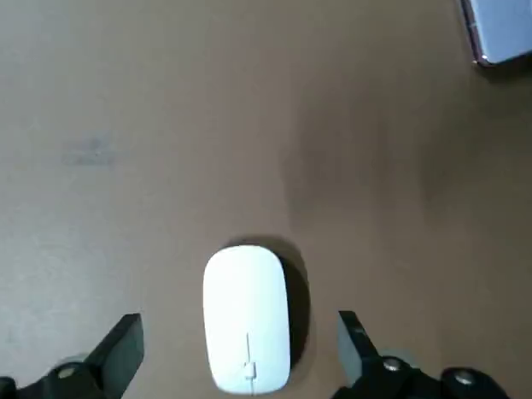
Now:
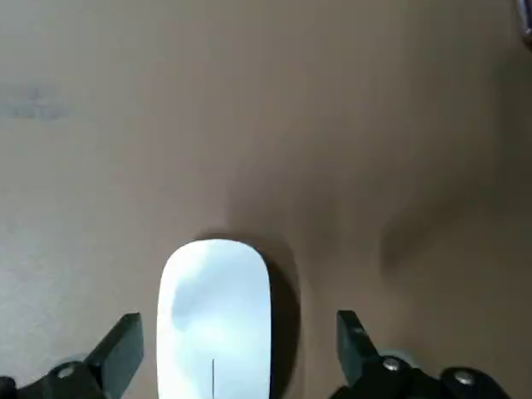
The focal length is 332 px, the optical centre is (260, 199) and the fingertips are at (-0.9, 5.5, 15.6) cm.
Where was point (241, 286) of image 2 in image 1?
[262, 282]
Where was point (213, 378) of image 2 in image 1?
[247, 348]
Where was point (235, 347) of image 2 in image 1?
[260, 328]
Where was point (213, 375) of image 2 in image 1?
[247, 347]
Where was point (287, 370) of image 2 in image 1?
[301, 346]
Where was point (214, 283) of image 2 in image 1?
[244, 279]
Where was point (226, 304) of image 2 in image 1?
[251, 296]
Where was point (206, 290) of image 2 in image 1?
[238, 285]
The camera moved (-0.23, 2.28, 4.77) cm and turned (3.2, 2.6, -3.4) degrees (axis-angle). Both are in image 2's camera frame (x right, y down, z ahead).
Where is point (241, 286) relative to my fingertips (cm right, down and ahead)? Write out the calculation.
In image 1: (262, 282)
Lens distortion: small
With the camera's turn undone = (262, 282) rotated by (-3.2, -2.6, 3.4) degrees = (241, 302)
Disparity in y = 302 - 286 = 16 px
Pixels from centre = 302 - 199 = 103 px
Depth = (focal length · move down - pixels from centre · move ahead) / disparity = (332 · 2.28 - 103 · 4.77) / 16 = (756.96 - 491.31) / 16 = 265.65 / 16 = 16.6 cm
Right of the camera = (x - centre x) · depth / focal length = (241 - 260) · 16.6 / 332 = -1.0 cm
Down from the camera = (y - centre y) · depth / focal length = (286 - 199) · 16.6 / 332 = 4.4 cm
Offset = (right, down, depth) - fingertips = (-1.0, 4.4, 16.6) - (-0.9, 5.5, 15.6) = (-0.1, -1.1, 1.0) cm
If I closed now, would that point be between the fingertips? maybe
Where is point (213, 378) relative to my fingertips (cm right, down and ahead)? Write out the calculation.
In image 1: (247, 348)
Lens distortion: small
With the camera's turn undone = (247, 348) rotated by (-3.2, -2.6, 3.4) degrees = (222, 370)
Disparity in x = 222 - 213 = 9 px, too small to triangulate
Estimated depth ≈ 16.4 cm
Right of the camera = (x - centre x) · depth / focal length = (213 - 260) · 16.4 / 332 = -2.3 cm
Down from the camera = (y - centre y) · depth / focal length = (378 - 199) · 16.4 / 332 = 8.8 cm
Offset = (right, down, depth) - fingertips = (-2.3, 8.8, 16.4) - (-0.9, 5.5, 15.6) = (-1.4, 3.3, 0.8) cm
If I closed now, would that point be between the fingertips? no
